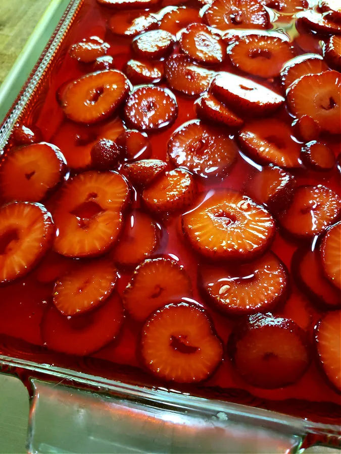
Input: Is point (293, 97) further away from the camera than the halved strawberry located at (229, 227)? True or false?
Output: true
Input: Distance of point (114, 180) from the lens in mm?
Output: 226
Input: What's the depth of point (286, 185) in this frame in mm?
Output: 218
